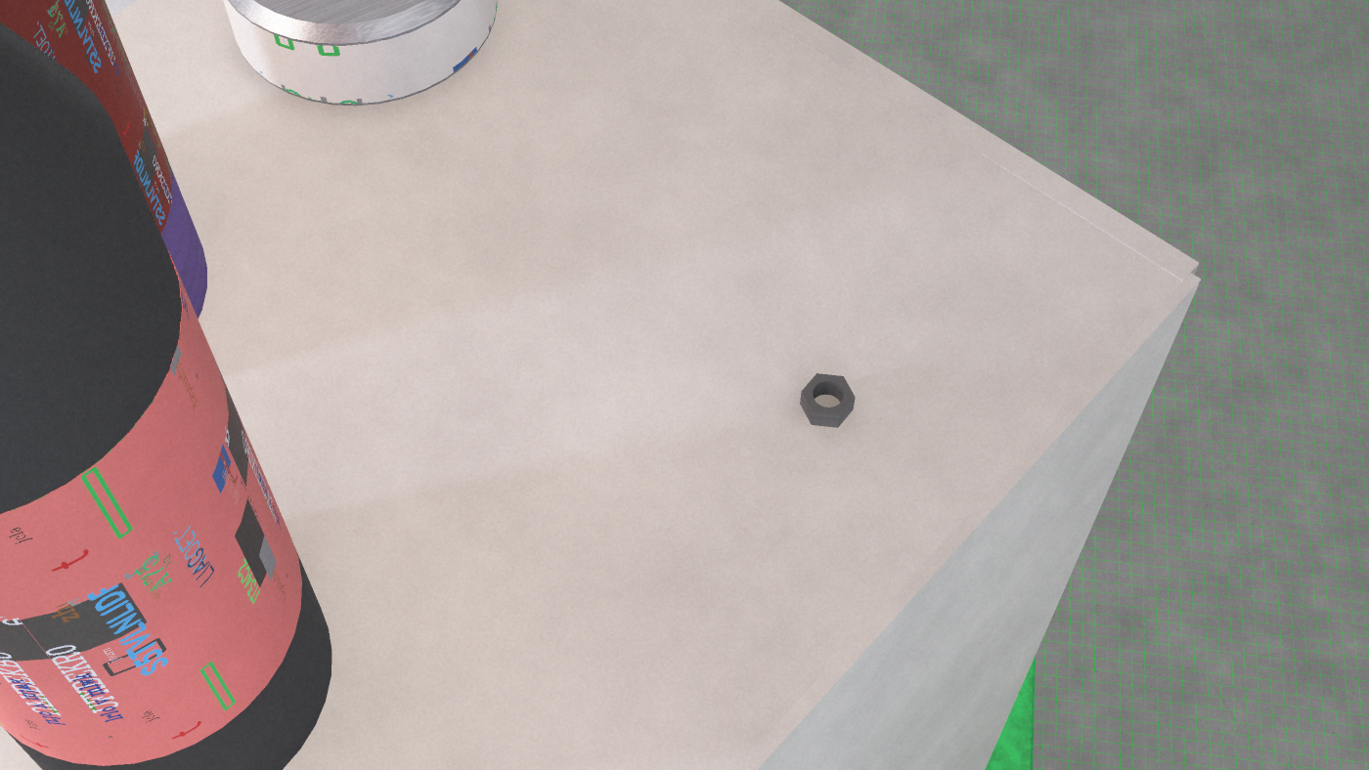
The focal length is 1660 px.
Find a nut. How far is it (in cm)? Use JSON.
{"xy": [827, 388], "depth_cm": 46.0}
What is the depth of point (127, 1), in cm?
69.7
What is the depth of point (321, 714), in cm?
41.2
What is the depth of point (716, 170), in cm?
50.7
